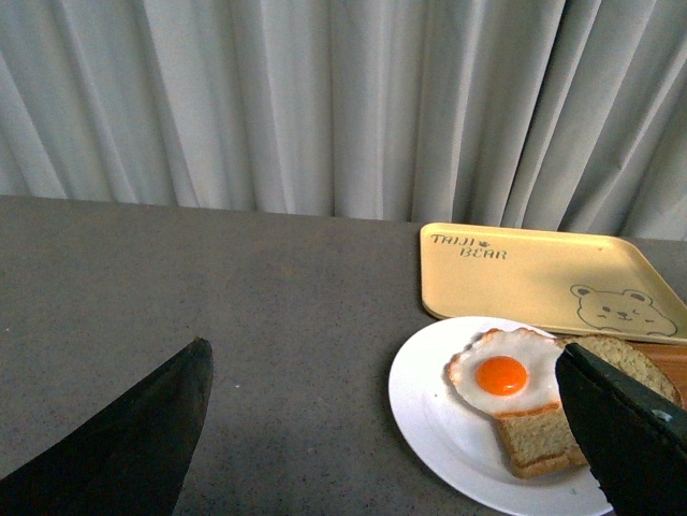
1. Quick one: pixel column 189, row 110 nearer the lens than pixel column 52, row 388?
no
2. Of pixel column 424, row 426 and pixel column 643, row 63, which sits deeper in the scene? Reply in plain English.
It would be pixel column 643, row 63.
3. So how far away from us is pixel column 373, row 304 in this picture in inches? Reply in plain English.
Roughly 20.0 inches from the viewpoint.
